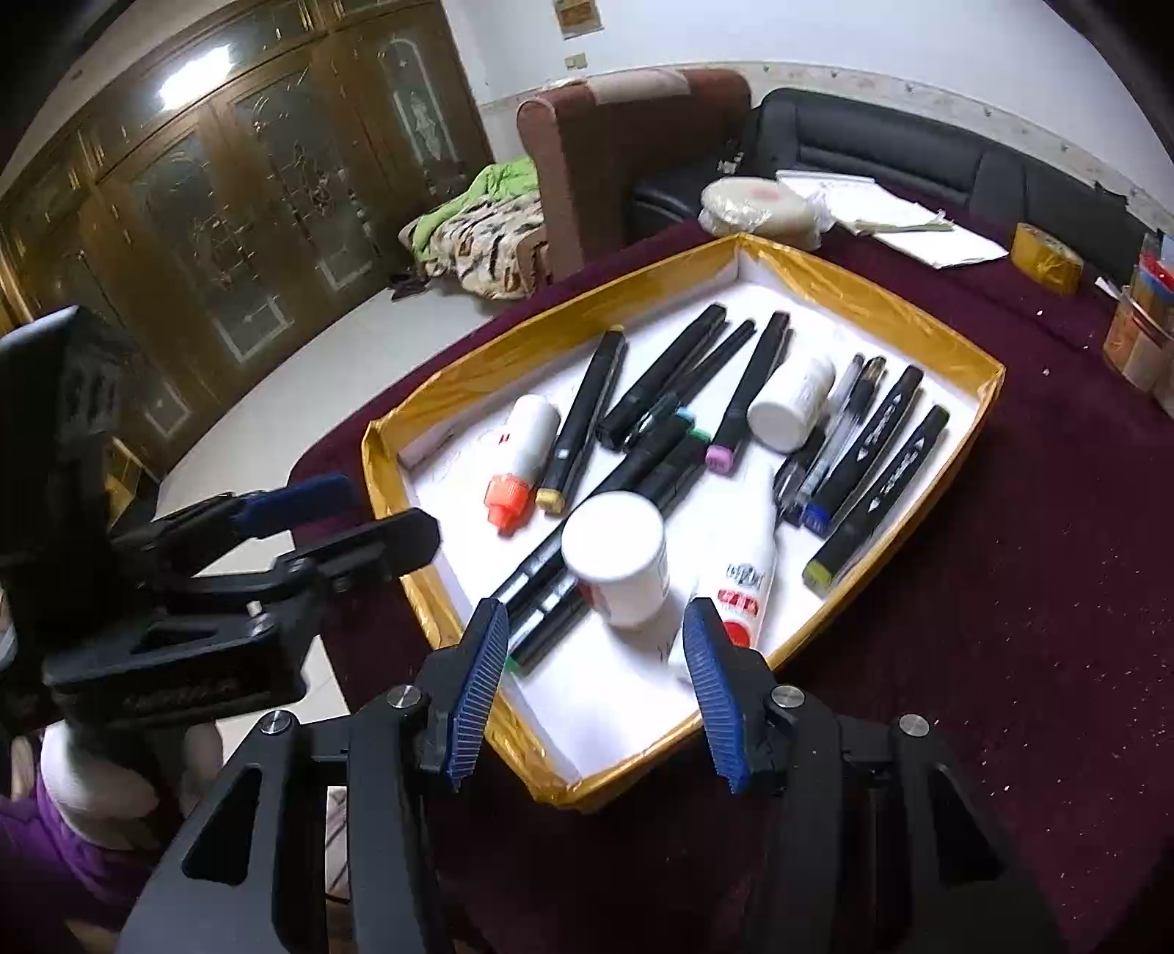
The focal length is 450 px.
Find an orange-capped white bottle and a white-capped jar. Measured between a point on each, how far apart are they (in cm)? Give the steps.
Orange-capped white bottle: pixel (525, 439), depth ≈ 22.3 cm
White-capped jar: pixel (616, 565), depth ≈ 13.8 cm
Offset across the image ≈ 6.4 cm
Depth offset = 22.3 − 13.8 = 8.5 cm
Total distance = √(offset across the image² + depth offset²) = √(6.4² + 8.5²) = 10.6 cm
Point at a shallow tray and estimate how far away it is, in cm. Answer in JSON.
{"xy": [861, 288], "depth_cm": 23.7}
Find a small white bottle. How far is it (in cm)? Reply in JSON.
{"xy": [793, 404], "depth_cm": 19.5}
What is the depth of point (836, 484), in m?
0.184
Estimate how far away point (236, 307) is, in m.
1.863
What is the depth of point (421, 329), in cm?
196.7
